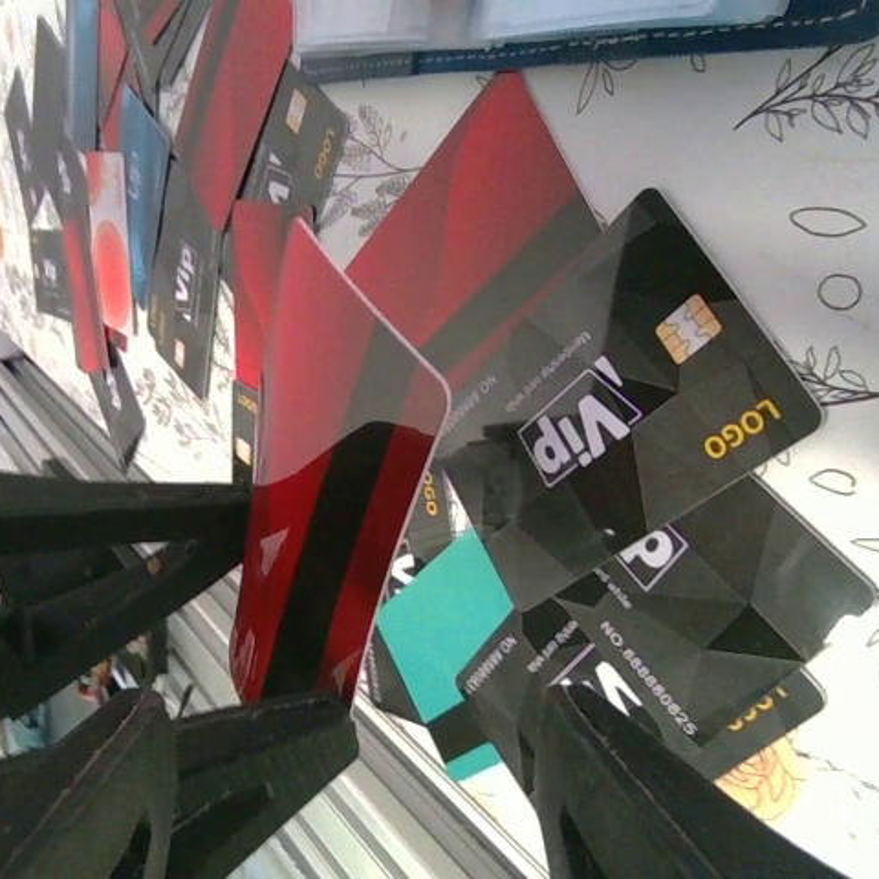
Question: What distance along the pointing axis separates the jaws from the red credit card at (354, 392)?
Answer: 31 millimetres

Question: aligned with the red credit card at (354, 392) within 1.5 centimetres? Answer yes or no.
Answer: no

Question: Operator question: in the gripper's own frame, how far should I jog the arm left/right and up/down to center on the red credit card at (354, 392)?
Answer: left: 2 millimetres, then up: 31 millimetres

